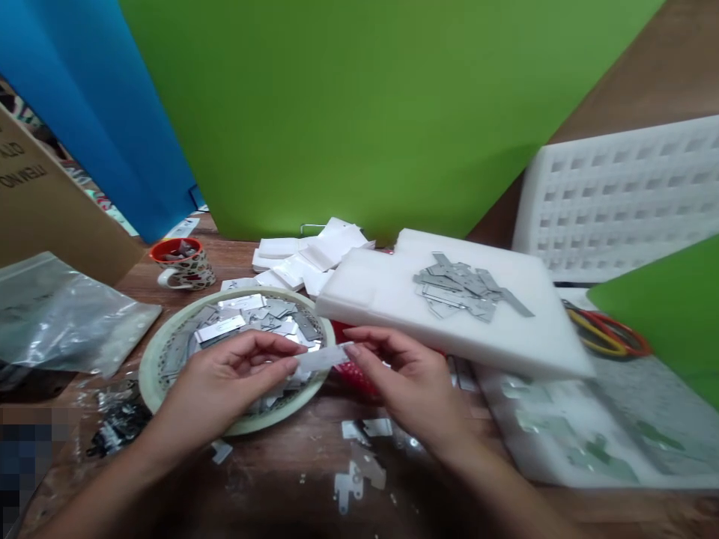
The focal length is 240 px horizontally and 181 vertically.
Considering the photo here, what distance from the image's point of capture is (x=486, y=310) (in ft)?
1.142

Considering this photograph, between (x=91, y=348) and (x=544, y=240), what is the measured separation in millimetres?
801

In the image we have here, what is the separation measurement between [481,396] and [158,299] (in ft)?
1.958

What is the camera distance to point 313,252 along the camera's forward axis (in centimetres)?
48.7

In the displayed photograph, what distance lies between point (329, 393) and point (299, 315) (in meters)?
0.158

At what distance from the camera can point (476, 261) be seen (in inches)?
17.39

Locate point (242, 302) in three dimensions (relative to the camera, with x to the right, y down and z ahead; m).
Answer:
(-0.182, 0.068, 0.347)

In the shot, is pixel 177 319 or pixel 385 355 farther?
pixel 177 319

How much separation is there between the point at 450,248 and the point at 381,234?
15.6 cm

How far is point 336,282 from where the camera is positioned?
1.081 feet

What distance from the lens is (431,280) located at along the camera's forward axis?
37.0cm

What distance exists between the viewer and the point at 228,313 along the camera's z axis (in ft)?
1.077

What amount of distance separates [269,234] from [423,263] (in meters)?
0.364

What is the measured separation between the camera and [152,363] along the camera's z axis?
0.256m

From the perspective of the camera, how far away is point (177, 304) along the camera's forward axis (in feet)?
1.348

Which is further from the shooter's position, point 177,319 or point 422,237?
point 422,237

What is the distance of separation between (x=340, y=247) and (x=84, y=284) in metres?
0.439

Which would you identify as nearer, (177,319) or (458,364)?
(177,319)

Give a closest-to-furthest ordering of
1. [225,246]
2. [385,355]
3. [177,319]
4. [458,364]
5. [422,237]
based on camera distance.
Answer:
1. [385,355]
2. [177,319]
3. [458,364]
4. [422,237]
5. [225,246]

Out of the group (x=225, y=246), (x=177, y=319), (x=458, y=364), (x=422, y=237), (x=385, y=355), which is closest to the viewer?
(x=385, y=355)

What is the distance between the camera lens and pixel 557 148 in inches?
16.24

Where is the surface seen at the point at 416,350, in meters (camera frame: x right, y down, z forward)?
(0.048, 0.092, 0.212)

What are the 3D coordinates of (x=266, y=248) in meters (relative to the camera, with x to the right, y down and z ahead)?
(-0.209, -0.063, 0.503)
